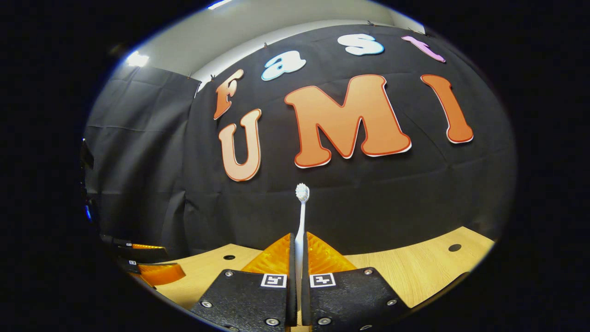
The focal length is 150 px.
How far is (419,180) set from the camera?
0.31m

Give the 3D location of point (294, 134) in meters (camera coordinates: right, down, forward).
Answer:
(-0.008, -0.136, 0.479)

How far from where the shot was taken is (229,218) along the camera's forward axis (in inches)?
25.65

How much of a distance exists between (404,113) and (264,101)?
527 mm

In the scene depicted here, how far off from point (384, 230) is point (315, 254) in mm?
382

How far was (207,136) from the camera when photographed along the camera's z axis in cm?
73.6

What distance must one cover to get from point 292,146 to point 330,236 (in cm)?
36.2

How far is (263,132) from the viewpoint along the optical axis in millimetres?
540

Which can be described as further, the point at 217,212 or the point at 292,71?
the point at 217,212

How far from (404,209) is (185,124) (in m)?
1.31

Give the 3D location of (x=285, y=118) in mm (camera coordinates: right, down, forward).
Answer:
(-39, -208, 493)

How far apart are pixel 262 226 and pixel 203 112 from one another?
0.88m

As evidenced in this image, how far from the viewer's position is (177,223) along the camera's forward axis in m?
0.64

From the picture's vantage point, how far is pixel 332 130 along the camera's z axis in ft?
1.36

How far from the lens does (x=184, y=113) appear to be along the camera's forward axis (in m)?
0.77

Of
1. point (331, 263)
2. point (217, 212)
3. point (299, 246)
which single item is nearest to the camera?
point (331, 263)

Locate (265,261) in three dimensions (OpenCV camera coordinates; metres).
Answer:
(-0.023, 0.076, 0.087)

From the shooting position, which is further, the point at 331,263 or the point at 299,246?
the point at 299,246

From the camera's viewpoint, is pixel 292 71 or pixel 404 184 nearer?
pixel 404 184

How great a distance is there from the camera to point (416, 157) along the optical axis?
307 millimetres

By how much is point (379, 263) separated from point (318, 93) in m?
0.66

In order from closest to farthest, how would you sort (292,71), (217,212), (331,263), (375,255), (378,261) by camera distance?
(331,263)
(378,261)
(375,255)
(292,71)
(217,212)

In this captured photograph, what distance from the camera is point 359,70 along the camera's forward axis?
0.36 m
